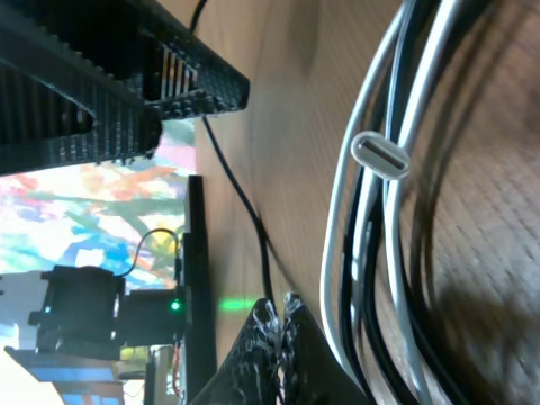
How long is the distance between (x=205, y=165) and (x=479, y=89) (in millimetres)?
459

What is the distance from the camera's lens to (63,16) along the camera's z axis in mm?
154

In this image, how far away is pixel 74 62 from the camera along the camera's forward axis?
102 millimetres

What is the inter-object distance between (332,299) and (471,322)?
0.209 feet

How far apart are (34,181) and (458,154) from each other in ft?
3.820

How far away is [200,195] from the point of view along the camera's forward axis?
52.0 cm

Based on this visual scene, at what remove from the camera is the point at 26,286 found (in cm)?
36.0

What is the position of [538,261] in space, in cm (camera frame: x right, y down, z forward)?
(4.9, 1.1, 6.6)

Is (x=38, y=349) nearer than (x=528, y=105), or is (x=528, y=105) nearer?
(x=528, y=105)

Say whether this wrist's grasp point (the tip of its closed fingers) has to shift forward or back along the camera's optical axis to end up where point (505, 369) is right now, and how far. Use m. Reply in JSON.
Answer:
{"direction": "back", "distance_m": 0.024}

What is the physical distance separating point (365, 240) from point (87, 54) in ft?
0.509

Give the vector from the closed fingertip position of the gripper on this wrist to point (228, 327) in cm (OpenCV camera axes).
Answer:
(-3.5, 7.4, 22.1)

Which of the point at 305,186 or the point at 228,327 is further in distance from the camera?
the point at 228,327

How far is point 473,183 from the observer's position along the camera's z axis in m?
0.081

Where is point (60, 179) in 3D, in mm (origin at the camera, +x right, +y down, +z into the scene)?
(-588, -65, 1019)

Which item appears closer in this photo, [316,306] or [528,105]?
[528,105]

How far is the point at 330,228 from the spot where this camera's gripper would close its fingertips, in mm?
54

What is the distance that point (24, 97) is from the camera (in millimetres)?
105

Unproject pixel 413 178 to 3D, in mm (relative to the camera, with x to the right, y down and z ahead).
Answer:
(39, -7, 100)

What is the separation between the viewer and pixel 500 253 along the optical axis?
0.241ft

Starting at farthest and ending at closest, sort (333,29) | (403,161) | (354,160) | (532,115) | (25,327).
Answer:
(25,327) > (333,29) > (354,160) > (403,161) > (532,115)

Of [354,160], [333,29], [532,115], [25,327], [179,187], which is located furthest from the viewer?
[179,187]

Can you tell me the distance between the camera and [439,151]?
0.091 metres

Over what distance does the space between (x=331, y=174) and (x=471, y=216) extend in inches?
2.78

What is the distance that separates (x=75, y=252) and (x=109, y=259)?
114 mm

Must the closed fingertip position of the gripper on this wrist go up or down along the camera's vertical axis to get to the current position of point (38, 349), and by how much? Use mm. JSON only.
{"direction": "down", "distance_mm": 100}

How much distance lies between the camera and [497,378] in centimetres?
7.3
